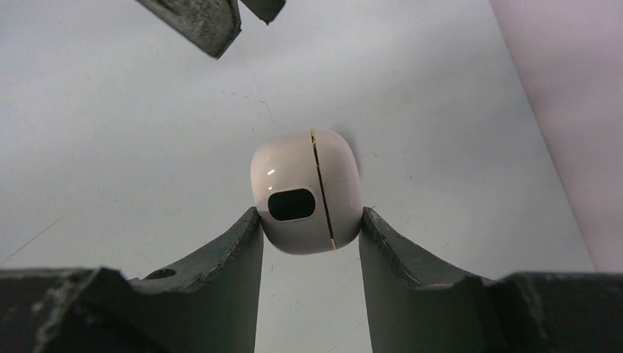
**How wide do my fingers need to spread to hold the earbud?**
Approx. 4.3 centimetres

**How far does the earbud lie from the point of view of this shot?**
Approx. 12.1 centimetres

